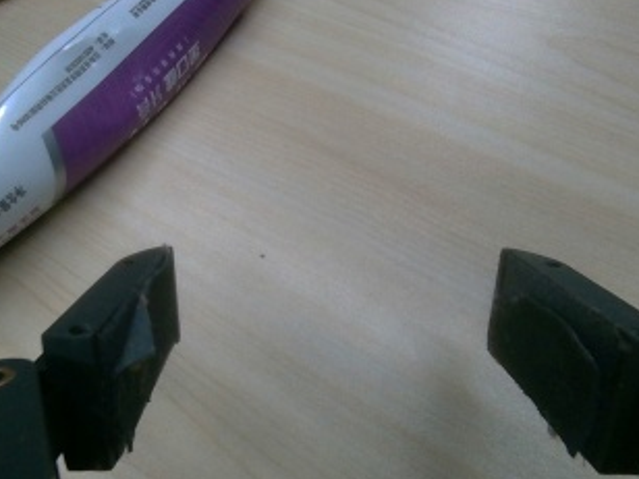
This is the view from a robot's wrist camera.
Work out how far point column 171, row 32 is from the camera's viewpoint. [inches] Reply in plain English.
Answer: Looking through the camera, point column 171, row 32 is about 6.2 inches away.
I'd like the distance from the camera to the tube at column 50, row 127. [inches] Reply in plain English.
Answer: The distance between the lens and the tube at column 50, row 127 is 5.1 inches.
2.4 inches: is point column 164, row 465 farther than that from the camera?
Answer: yes
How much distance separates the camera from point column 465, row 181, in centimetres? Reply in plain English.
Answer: Measured from the camera, point column 465, row 181 is 15.1 centimetres away.
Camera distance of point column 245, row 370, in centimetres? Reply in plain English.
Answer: The depth of point column 245, row 370 is 12.7 centimetres.
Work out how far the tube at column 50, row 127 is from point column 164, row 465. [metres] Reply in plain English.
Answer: Between the tube at column 50, row 127 and point column 164, row 465, the distance is 0.103 metres.
